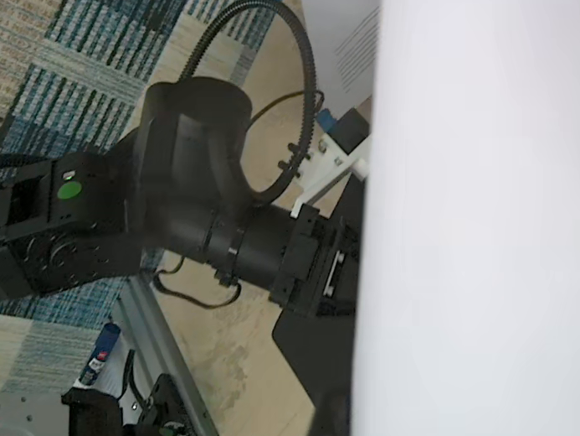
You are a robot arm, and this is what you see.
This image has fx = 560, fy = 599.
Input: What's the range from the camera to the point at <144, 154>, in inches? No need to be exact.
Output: Around 15 in.
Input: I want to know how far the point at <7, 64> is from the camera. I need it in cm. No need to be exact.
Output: Around 74 cm.
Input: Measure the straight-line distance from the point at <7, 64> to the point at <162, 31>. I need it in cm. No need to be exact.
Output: Around 20 cm.
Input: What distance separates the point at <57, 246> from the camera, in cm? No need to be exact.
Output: Around 39 cm.
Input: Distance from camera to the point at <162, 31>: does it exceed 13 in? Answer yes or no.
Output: Yes.
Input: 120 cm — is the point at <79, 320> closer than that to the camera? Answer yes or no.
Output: Yes.
